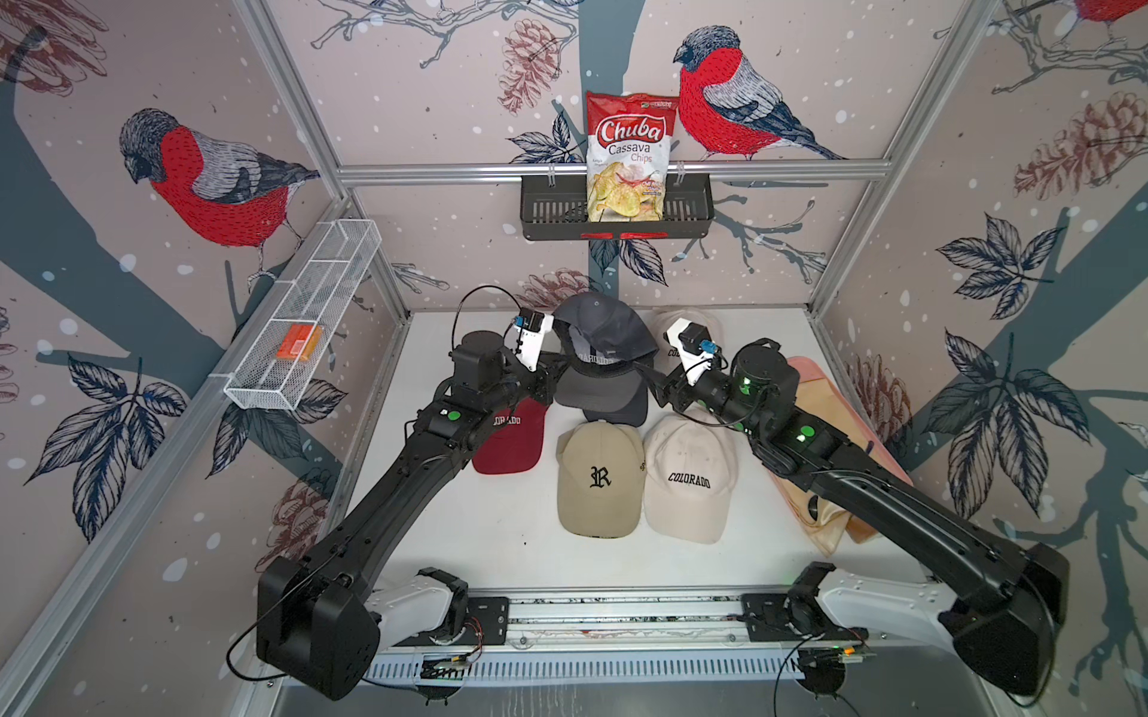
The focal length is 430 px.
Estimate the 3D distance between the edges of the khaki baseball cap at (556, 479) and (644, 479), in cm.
17.8
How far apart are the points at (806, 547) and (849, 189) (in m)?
0.794
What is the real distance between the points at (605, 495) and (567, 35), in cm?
87.3
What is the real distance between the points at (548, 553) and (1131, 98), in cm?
107.1
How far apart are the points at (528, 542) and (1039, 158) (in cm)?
104.5
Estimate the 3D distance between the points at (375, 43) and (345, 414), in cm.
76.6
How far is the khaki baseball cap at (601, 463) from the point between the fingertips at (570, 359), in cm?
24.4
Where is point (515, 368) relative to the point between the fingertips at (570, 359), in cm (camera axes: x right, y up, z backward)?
-8.2, -1.1, 9.0
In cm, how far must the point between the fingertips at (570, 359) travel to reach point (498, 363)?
18.9
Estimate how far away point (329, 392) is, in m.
0.955
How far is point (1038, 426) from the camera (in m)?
0.663
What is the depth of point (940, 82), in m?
0.801
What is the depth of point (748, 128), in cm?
91.6
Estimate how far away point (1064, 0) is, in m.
0.614
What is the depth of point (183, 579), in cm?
60.5
